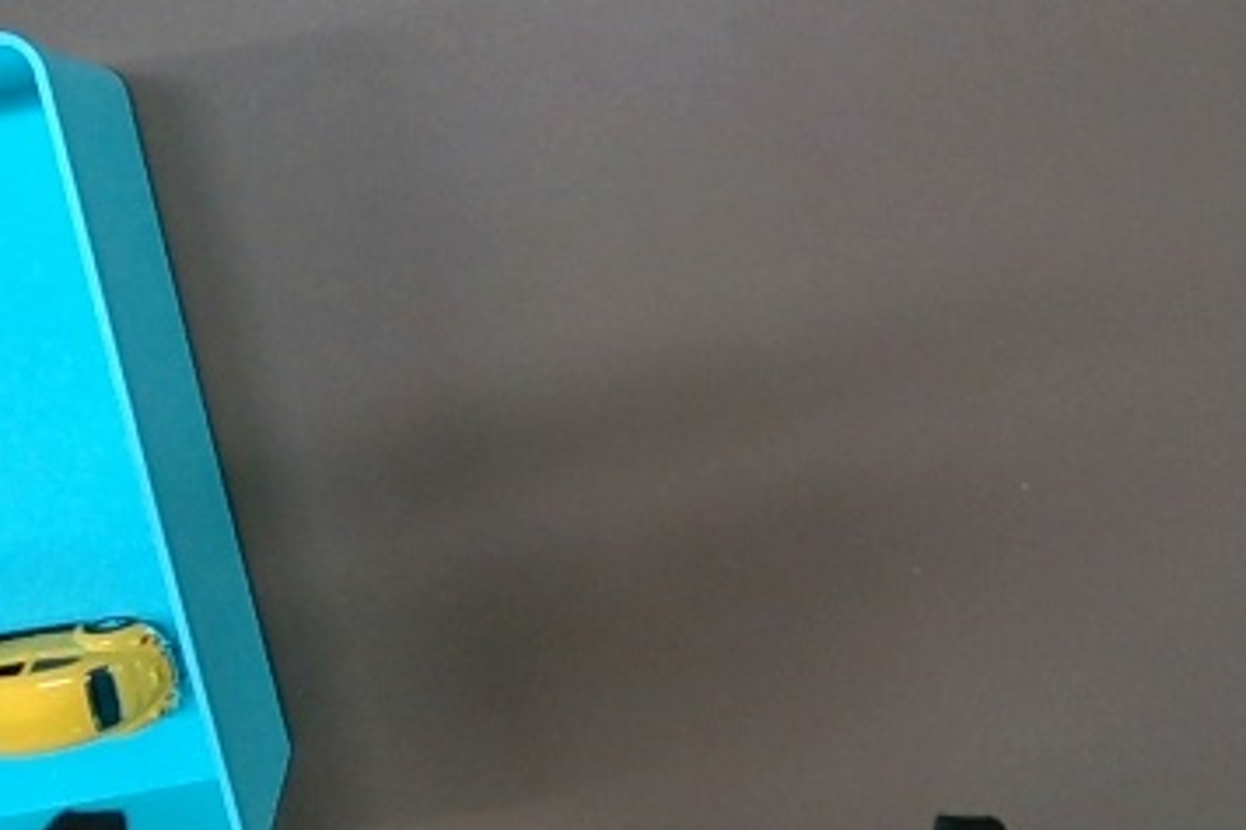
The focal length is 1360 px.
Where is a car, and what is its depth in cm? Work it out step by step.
Location: (40, 691)
Endpoints: (35, 633), (51, 754)
Apparent size = √((51 - 35)² + (754 - 633)²) = 122 px
Actual size ≈ 4.8 cm
Depth = focal length × actual size / apparent size = 1360 × 4.8 / 122 = 53.5 cm
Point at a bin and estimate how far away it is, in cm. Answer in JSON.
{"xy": [176, 488], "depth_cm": 48.6}
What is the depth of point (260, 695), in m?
0.54
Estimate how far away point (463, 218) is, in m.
0.54
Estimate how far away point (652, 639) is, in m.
0.57
